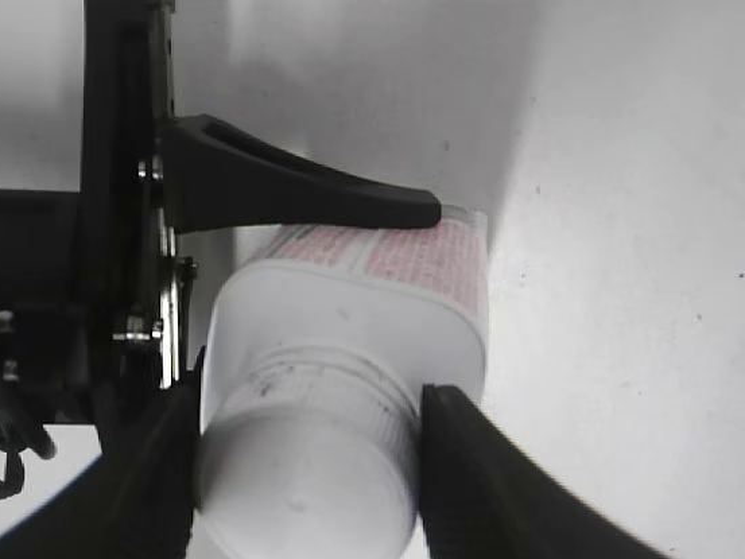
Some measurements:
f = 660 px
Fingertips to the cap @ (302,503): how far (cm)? about 1.7cm
